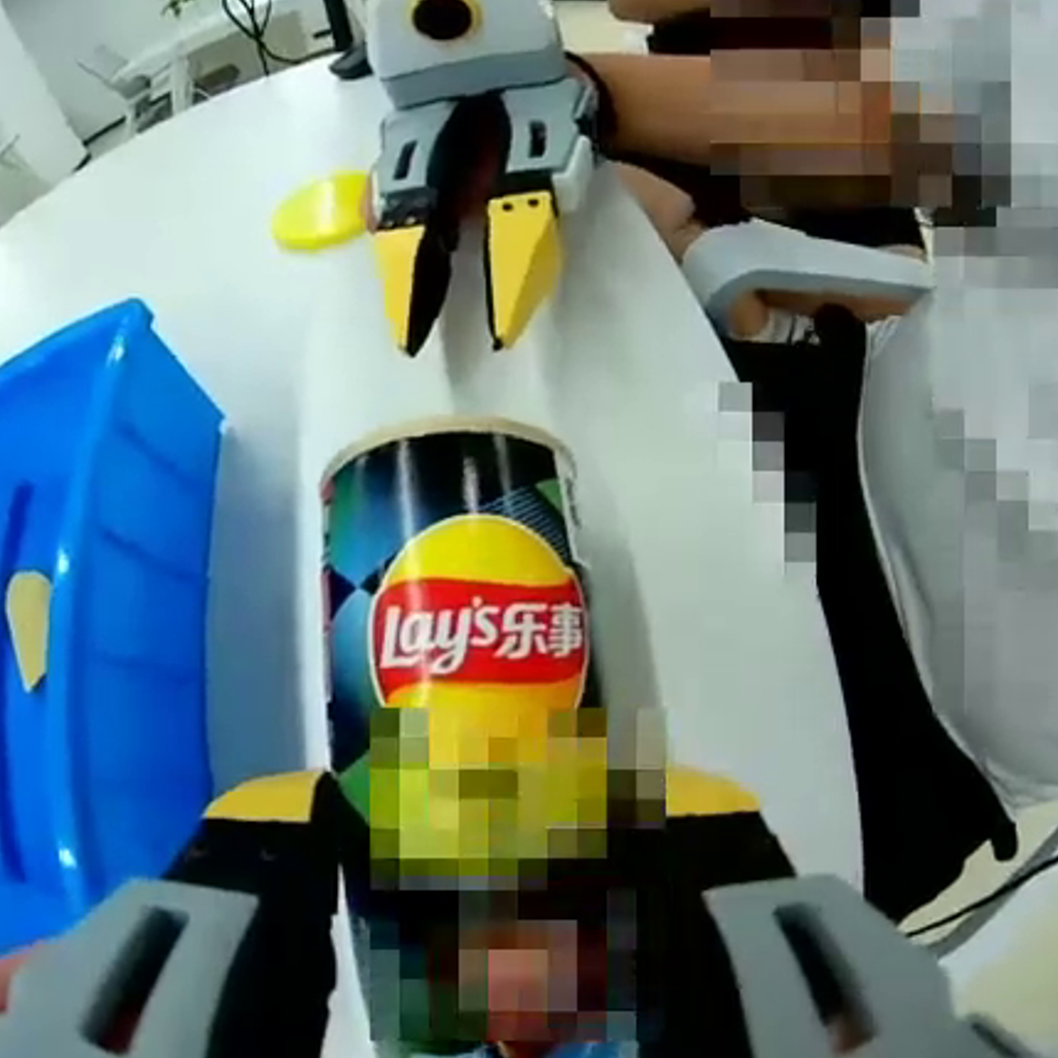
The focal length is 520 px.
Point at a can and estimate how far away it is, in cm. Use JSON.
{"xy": [455, 595], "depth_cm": 10.0}
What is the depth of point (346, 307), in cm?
21.6
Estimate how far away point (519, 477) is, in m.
0.113
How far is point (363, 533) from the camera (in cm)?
10.9
